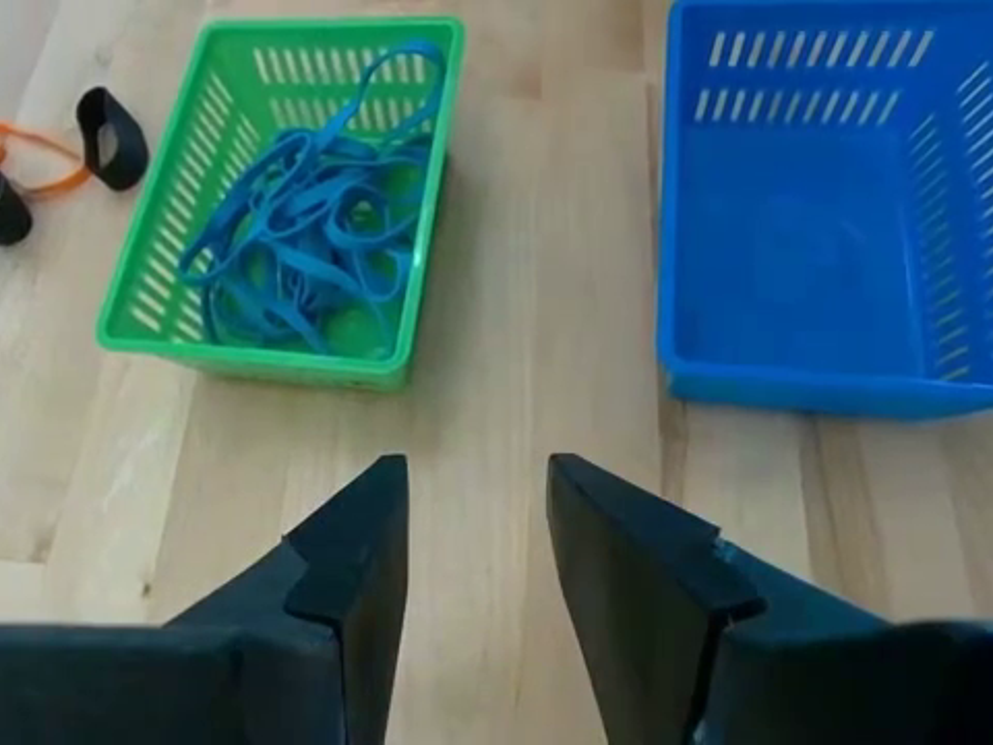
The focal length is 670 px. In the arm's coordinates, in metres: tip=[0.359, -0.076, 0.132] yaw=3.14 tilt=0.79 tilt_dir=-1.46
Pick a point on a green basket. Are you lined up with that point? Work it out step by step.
Green basket: pixel (143, 311)
Where the gripper would land if it went straight down: (491, 598)
Offset right in the image ≈ -0.123 m
Offset up in the image ≈ 0.100 m
Image right, in the arm's axes = (cos(yaw), sin(yaw)) = (cos(3.14), sin(3.14)) = (-1.000, 0.002)
Image up, in the arm's axes = (-sin(yaw), cos(yaw)) = (-0.002, -1.000)
Move = offset right * image right + offset up * image up = -0.123 * (-1.000, 0.002) + 0.100 * (-0.002, -1.000) = (0.123, -0.100) m
Target = tip + move = (0.359, -0.076) + (0.123, -0.100) = (0.482, -0.176) m
Length of the move = sqrt(0.123^2 + (-0.100)^2) = 0.159 m
Lined up (within 0.02 m)? 0.159 >= 0.02, so no
